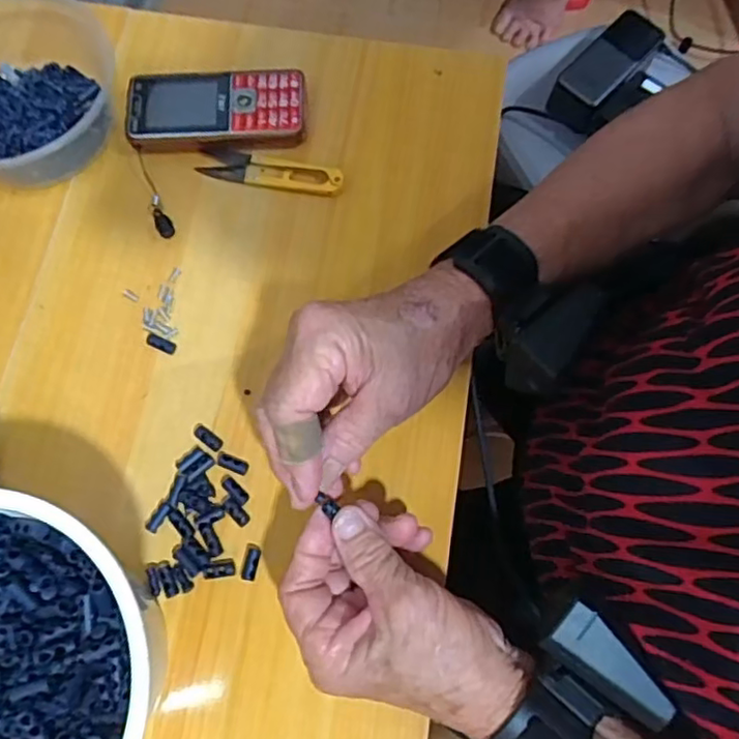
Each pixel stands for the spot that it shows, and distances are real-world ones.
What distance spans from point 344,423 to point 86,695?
0.552ft

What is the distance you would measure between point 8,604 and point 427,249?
1.081 feet

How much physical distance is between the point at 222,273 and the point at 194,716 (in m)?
0.273

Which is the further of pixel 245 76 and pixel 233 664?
pixel 245 76

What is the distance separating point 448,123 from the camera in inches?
19.07

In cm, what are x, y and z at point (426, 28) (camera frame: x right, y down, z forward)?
(10.2, -60.4, 114.8)

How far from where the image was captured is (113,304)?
43.9cm

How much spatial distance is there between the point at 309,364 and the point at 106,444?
184 millimetres

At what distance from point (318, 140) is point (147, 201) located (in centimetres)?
13.0

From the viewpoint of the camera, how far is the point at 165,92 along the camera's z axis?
0.474 metres

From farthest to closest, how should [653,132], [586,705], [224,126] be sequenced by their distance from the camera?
[224,126], [653,132], [586,705]

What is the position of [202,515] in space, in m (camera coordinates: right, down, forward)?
(-0.101, 0.088, 0.390)

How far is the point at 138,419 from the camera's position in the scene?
1.358ft

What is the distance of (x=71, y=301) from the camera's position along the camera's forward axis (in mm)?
441

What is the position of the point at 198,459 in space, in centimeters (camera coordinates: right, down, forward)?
(-10.6, 5.5, 40.2)

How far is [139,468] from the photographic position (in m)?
0.405

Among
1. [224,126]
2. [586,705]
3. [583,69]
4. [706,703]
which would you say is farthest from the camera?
[583,69]

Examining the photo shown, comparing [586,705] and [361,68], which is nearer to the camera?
[586,705]

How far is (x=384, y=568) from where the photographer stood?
0.314 metres

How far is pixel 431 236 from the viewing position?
0.465m

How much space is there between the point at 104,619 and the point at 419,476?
0.628ft

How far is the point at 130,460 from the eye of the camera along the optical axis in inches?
16.02

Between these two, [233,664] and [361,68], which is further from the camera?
[361,68]
